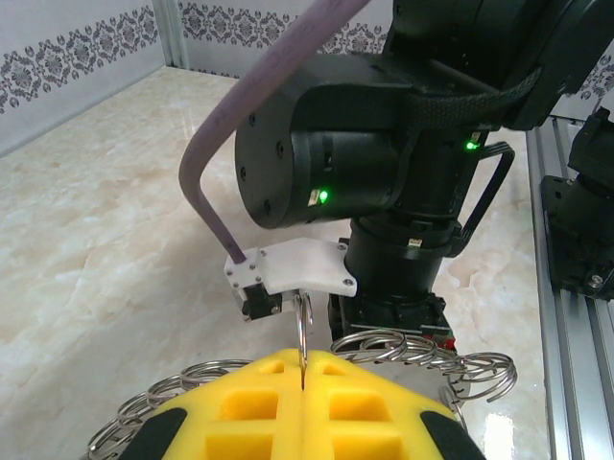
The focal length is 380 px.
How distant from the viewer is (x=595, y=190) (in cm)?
37.9

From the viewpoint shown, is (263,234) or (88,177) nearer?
(263,234)

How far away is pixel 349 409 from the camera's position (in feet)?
0.241

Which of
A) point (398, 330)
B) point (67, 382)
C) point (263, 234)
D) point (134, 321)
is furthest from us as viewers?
point (263, 234)

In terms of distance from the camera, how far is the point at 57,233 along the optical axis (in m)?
0.423

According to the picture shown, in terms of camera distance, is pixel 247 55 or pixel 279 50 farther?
pixel 247 55

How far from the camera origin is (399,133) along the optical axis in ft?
0.504

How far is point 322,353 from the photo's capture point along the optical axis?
0.088 m

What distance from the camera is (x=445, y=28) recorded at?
0.157 meters

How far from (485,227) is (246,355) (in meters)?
0.310

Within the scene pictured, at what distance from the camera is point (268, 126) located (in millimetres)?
147

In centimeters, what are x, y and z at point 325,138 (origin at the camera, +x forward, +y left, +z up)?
(14.0, -0.9, 3.5)

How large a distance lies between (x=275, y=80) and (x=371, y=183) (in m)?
0.075

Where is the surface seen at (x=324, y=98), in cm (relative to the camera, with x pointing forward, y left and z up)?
(13.1, -0.8, 4.7)

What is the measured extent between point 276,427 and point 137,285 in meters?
0.351

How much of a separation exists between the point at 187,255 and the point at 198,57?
614 mm

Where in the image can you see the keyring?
(303, 331)

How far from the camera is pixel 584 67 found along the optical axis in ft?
0.462
